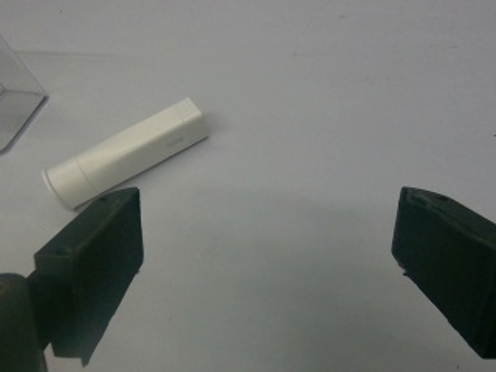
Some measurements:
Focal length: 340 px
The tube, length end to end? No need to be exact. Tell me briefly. That's around 8 cm.
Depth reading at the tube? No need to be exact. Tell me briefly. 18 cm or so.
